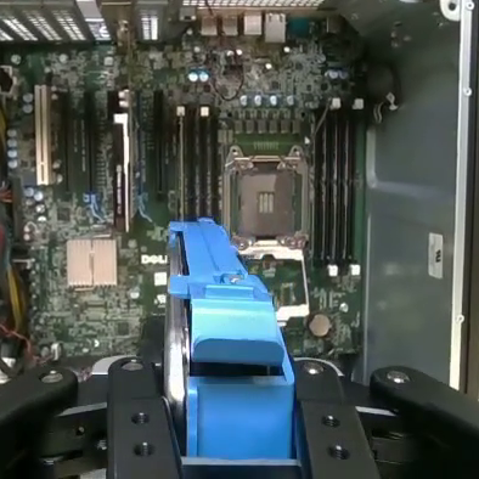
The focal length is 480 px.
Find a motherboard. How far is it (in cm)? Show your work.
Pixel: (238, 131)
Opposite edges: (13, 207), (362, 185)
Apparent size = √((362 − 13)² + (207 − 185)²) = 350 px
Physical size ≈ 31.2 cm
Depth = focal length × physical size ÷ apparent size = 480 × 31.2 ÷ 350 = 42.8 cm
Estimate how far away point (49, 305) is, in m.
0.434
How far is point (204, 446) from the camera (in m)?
0.099
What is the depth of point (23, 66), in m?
0.416
